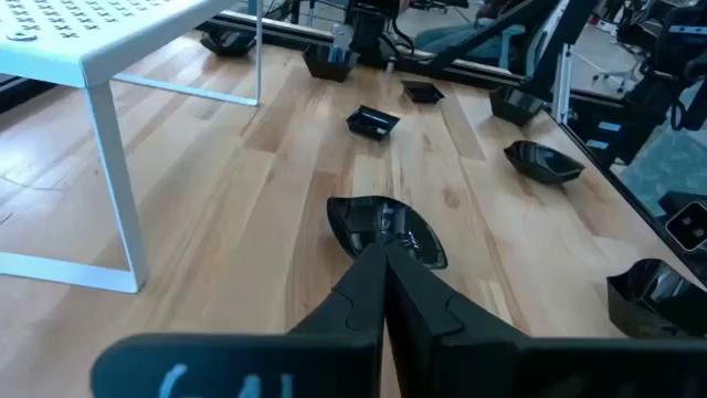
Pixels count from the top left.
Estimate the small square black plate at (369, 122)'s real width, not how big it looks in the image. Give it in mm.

57 millimeters

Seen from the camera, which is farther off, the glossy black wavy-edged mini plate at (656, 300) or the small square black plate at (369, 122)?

the small square black plate

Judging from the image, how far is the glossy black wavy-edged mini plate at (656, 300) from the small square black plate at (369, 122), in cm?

34.7 centimeters

